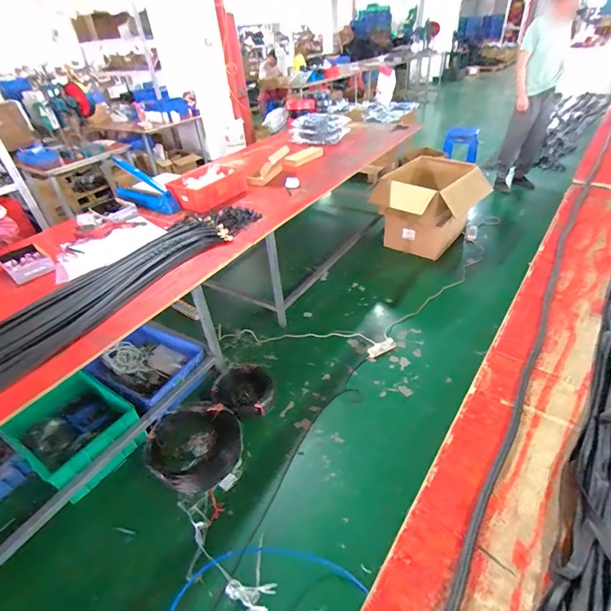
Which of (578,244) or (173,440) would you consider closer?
(578,244)

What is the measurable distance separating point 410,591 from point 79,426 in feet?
5.510

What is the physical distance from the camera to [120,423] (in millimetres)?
1648

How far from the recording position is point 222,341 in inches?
89.33

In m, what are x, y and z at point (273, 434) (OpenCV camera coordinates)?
(-0.152, 0.616, 1.746)

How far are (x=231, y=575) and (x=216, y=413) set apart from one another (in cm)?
66.7

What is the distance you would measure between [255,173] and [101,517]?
1964 millimetres

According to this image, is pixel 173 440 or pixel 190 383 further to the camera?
pixel 190 383

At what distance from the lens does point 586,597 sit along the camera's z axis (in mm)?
604

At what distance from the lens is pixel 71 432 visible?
5.670 ft

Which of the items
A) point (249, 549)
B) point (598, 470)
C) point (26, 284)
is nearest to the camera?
point (598, 470)

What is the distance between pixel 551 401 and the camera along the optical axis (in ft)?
3.084

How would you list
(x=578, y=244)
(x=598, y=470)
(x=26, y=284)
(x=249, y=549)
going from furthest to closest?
(x=26, y=284) > (x=578, y=244) > (x=249, y=549) > (x=598, y=470)

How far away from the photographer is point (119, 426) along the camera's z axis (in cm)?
164.3

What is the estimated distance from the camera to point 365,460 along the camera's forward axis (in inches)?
61.64

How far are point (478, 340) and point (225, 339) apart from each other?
1.511 m

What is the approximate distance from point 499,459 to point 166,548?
1254 mm

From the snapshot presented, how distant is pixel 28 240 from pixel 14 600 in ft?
4.989

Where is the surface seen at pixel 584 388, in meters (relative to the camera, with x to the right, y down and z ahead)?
(0.730, 0.217, 0.955)

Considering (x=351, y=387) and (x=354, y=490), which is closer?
(x=354, y=490)

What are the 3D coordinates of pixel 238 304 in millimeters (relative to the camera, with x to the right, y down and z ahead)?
(-436, -6, 2368)

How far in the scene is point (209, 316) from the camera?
235.7 cm

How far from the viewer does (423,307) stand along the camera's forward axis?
2457mm
